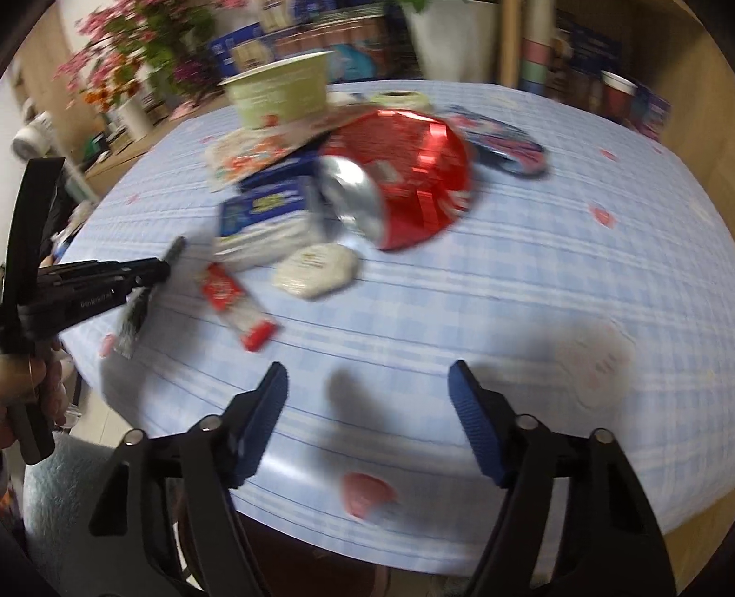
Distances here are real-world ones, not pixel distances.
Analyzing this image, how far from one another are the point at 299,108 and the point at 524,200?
18.8cm

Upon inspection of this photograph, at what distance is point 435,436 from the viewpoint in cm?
12.5

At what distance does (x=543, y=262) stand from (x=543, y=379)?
0.081 meters

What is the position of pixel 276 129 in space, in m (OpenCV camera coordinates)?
(-0.067, -0.123, 0.175)

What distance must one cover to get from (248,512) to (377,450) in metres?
0.082

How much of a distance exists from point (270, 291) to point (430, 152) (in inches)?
5.65

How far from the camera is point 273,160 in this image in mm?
192

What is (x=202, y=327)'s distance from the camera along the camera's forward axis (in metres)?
0.178

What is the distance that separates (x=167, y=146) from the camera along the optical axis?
1.472ft

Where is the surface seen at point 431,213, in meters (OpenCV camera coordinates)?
(0.042, -0.055, 0.179)

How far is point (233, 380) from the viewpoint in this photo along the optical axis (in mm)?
154

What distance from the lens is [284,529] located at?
112mm

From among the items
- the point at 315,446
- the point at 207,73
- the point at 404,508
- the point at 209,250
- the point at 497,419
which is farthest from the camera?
the point at 207,73

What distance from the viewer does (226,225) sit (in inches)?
7.14

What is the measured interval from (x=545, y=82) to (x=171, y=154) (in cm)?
73.1

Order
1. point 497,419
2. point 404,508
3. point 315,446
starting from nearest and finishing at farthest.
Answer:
point 497,419, point 404,508, point 315,446

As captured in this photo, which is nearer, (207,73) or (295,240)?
(295,240)

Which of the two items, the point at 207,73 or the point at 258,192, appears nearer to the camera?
the point at 258,192

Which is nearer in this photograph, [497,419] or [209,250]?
[497,419]

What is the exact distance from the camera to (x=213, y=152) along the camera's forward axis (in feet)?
0.749

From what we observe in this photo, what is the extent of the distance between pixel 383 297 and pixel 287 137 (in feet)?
0.461

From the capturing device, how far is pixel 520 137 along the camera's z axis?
8.43 inches

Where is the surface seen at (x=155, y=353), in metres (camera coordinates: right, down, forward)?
(-0.162, 0.043, 0.172)
